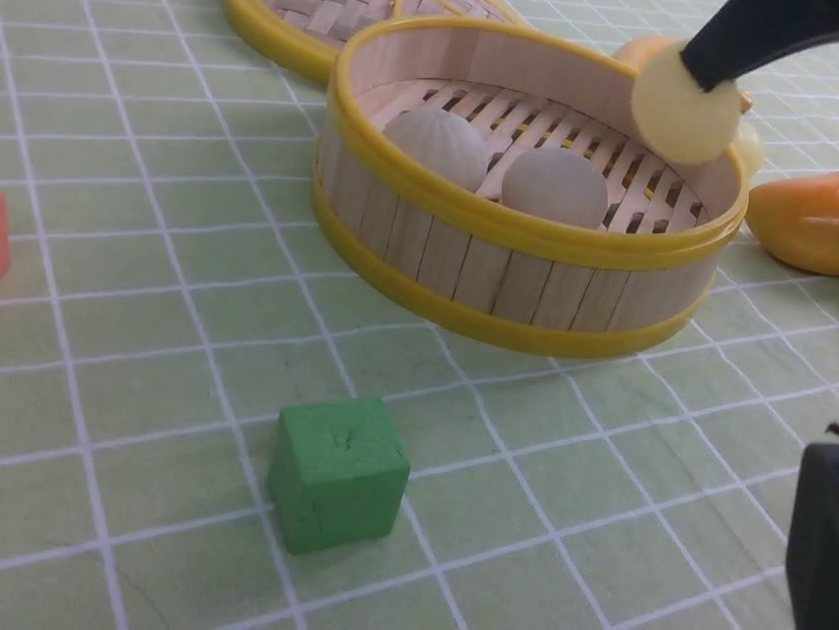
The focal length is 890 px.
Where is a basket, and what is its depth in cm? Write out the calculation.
Pixel: (541, 287)
Edge pixels: (325, 123), (716, 257)
Span in pixels = √((716 - 325)² + (257 - 123)²) = 413 px
True span ≈ 19.1 cm
Distance from the camera = focal length · true span / span in pixels = 890 · 19.1 / 413 = 41.2 cm
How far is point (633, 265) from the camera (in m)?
0.380
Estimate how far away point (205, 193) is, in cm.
42.2
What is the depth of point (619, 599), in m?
0.309
